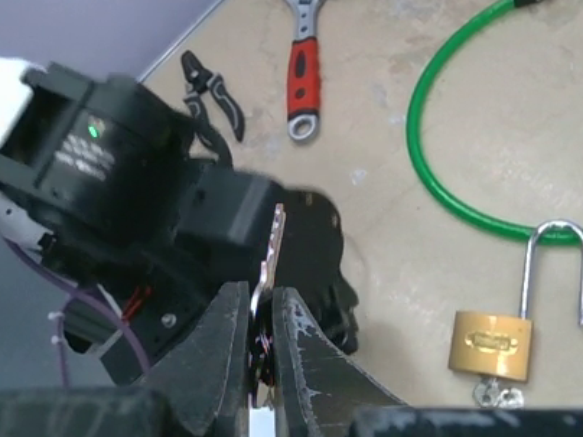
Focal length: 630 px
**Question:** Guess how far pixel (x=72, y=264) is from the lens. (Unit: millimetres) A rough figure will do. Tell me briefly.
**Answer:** The camera is 534 mm from pixel (x=72, y=264).

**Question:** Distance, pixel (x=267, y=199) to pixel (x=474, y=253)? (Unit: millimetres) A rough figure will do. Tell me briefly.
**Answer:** The distance is about 292 mm.

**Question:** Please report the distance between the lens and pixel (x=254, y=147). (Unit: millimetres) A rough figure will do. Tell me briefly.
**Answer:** Its depth is about 675 mm.

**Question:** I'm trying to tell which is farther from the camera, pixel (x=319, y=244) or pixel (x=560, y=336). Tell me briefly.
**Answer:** Farther: pixel (x=560, y=336)

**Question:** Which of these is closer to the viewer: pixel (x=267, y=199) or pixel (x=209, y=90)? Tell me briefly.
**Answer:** Pixel (x=267, y=199) is in front.

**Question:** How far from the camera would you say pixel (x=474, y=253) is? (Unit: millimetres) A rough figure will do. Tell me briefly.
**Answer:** Roughly 525 mm.

